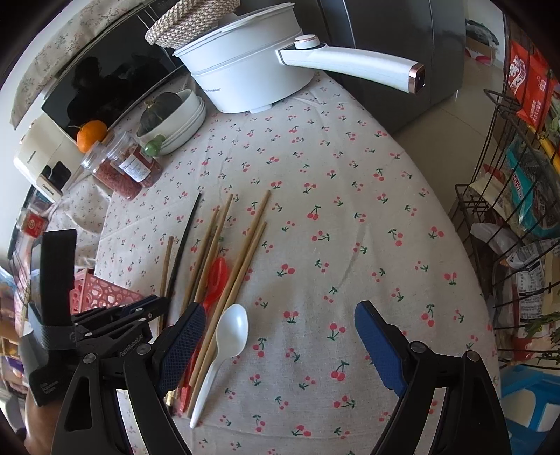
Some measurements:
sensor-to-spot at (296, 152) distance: 0.263 meters
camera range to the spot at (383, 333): 0.083 meters
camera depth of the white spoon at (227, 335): 0.187 meters
